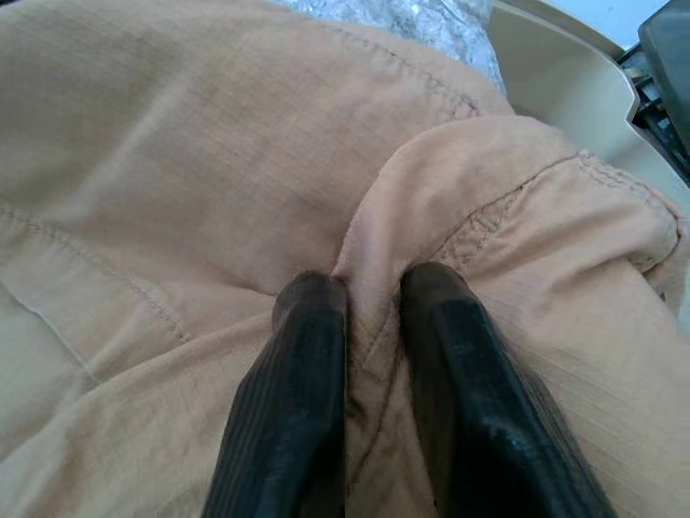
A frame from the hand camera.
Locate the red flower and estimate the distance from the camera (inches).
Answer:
not in frame
Point to a tan garment.
Answer:
(x=372, y=280)
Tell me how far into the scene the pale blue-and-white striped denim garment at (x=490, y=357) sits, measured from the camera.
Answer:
not found
How far away does the spot at pixel (x=429, y=96) sit from the point where this was shot?
Answer:
4.3 inches
Let me know the depth of the spot at pixel (x=668, y=295).
Answer:
3.9 inches
